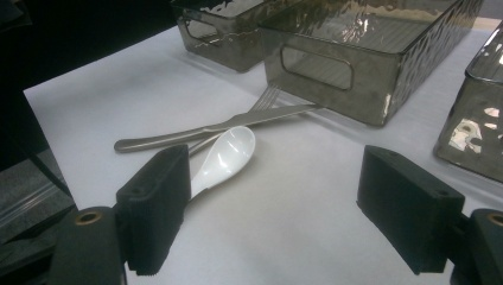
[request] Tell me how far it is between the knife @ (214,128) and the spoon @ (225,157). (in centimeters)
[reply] 4.7 cm
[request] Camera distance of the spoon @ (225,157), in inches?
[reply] 9.4 in
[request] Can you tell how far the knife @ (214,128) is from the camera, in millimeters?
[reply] 273 mm
